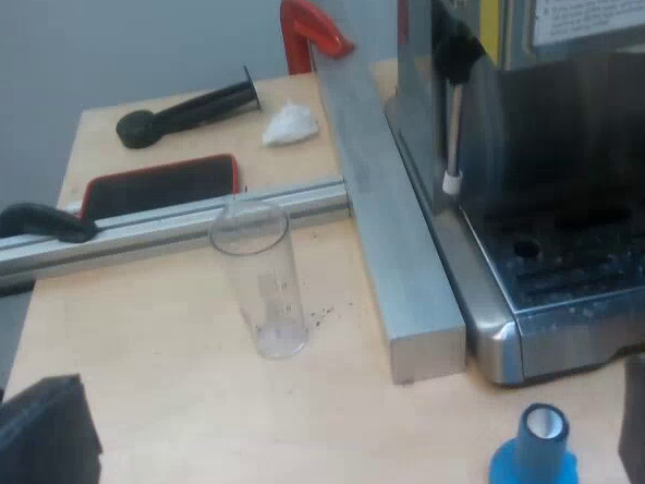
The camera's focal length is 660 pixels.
> Of the point at <148, 228> and the machine at <523, 147>, which sits deeper in the scene?
the point at <148, 228>
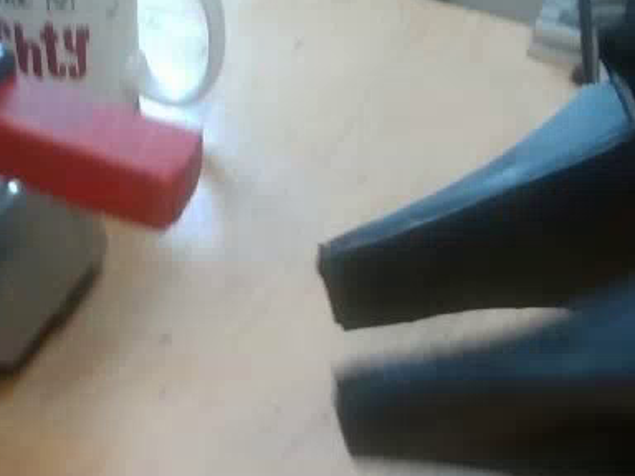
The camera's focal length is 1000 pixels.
> Of the bench at <272, 103> and the point at <308, 258>, which sits deeper in the scene?
the bench at <272, 103>
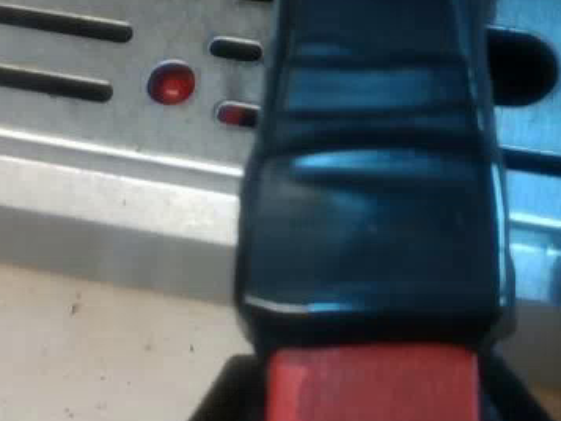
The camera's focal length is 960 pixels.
> Of the point at <201, 161> and the holder handle at <371, 222>, which sits deeper in the scene?
the point at <201, 161>
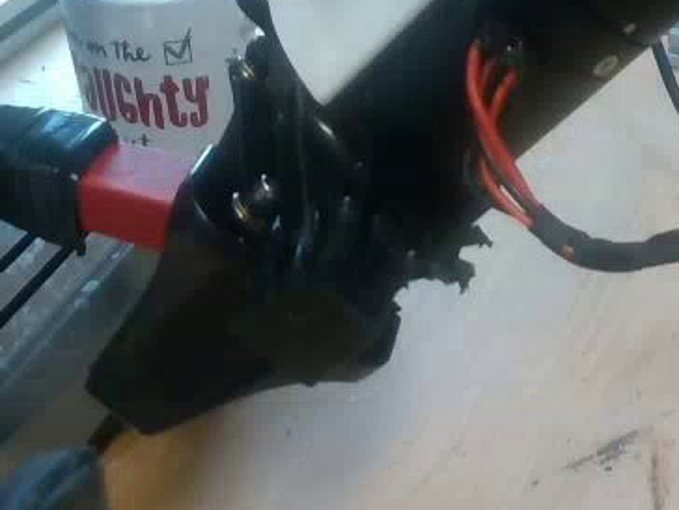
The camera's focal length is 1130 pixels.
> Of the point at <247, 150> and the mug at <153, 23>, which sits deeper in the scene?
the mug at <153, 23>
